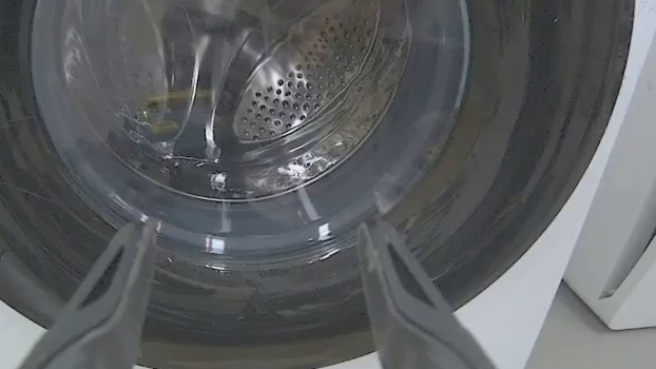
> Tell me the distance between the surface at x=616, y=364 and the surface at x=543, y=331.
11.0 centimetres
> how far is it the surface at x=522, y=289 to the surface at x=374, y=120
23.0 centimetres
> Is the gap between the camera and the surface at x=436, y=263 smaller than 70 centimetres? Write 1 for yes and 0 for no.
1
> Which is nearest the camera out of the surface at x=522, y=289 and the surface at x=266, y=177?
The surface at x=266, y=177
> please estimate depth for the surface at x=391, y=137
43.8 centimetres
